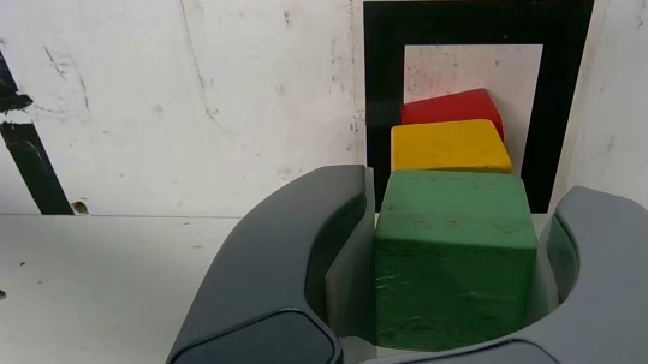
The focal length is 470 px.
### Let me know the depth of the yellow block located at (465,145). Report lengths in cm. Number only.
17.2

